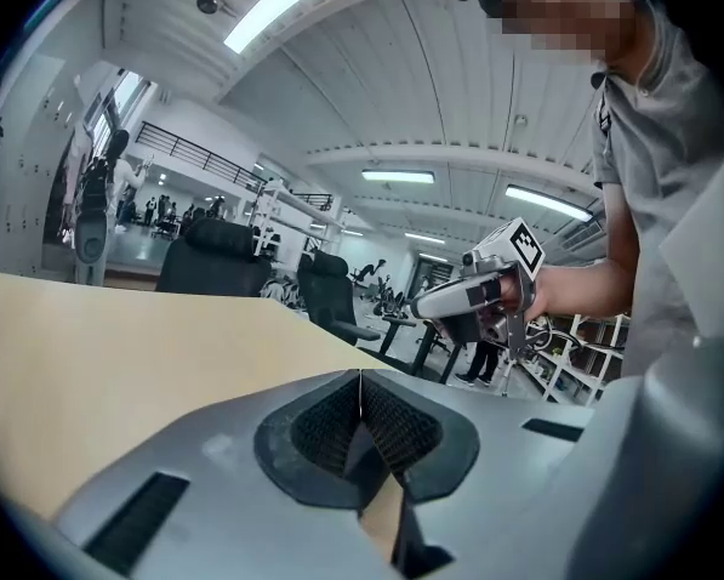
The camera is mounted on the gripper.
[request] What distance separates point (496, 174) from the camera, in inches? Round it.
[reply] Approximately 78 inches.
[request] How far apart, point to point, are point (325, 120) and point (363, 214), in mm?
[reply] Approximately 2647 millimetres.
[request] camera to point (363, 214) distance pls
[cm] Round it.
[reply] It's roughly 454 centimetres from the lens.
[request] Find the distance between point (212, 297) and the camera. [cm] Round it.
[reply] Roughly 51 centimetres.
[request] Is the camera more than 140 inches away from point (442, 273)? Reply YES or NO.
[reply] YES
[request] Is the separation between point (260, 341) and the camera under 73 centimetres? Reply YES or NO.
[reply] YES
